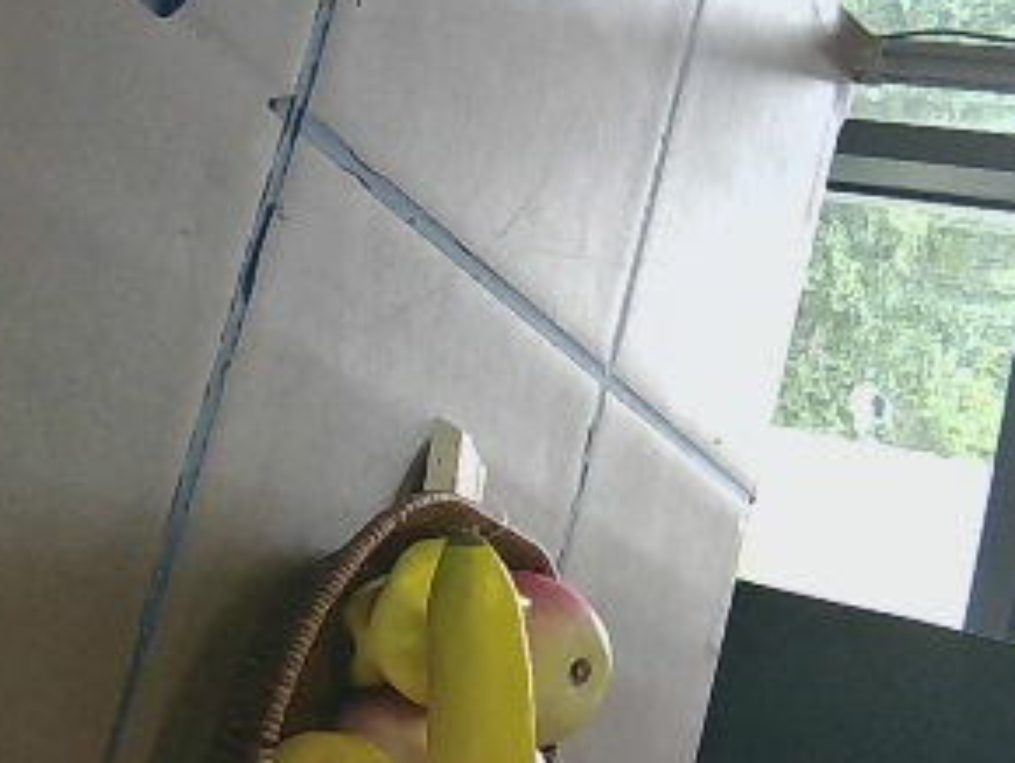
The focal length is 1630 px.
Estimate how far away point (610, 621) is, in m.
1.05
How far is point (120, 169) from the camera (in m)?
0.53
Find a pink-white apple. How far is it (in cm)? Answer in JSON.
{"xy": [572, 652], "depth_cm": 75.4}
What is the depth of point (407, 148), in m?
0.70
